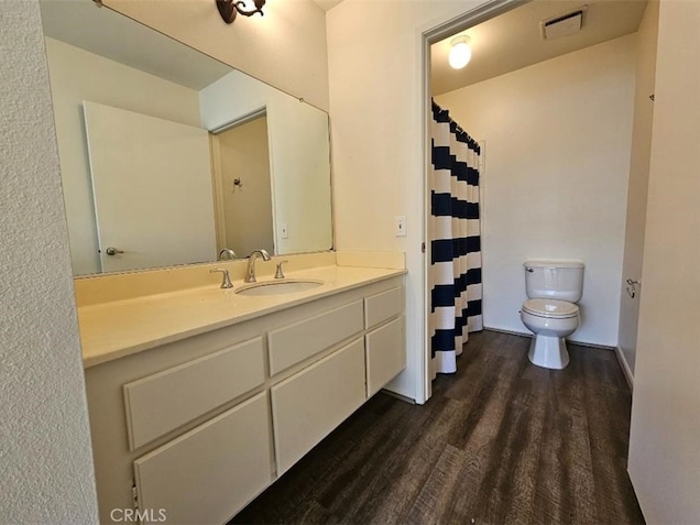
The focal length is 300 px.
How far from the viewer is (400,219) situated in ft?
5.52

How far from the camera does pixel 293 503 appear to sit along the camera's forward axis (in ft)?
3.66

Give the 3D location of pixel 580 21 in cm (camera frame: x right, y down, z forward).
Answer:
(150, -157, 193)

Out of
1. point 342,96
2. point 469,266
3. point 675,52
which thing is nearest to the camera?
point 675,52

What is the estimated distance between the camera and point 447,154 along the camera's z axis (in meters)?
1.99

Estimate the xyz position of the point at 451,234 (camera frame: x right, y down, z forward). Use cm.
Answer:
(69, -19, 202)

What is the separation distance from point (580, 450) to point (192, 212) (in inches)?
80.2

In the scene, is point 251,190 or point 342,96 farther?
point 342,96

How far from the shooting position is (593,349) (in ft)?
7.79

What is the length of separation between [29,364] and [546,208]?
3.02m

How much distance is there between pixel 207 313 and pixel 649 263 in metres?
1.47

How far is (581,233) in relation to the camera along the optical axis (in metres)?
2.37

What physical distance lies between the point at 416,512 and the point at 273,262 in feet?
4.13

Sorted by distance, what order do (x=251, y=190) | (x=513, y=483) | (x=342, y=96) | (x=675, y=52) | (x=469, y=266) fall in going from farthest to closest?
1. (x=469, y=266)
2. (x=342, y=96)
3. (x=251, y=190)
4. (x=513, y=483)
5. (x=675, y=52)

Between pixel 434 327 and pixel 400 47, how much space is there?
5.45 ft

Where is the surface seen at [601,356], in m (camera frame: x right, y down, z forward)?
(1.91, 0.71, 2.26)

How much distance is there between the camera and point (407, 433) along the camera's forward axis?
1487 millimetres

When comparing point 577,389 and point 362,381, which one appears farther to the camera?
point 577,389

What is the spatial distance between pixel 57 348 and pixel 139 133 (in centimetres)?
102

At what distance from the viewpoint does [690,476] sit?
2.42 ft

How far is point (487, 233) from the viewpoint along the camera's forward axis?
9.13 feet

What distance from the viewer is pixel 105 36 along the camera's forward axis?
1.04 m

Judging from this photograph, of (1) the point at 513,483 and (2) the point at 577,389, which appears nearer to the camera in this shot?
(1) the point at 513,483
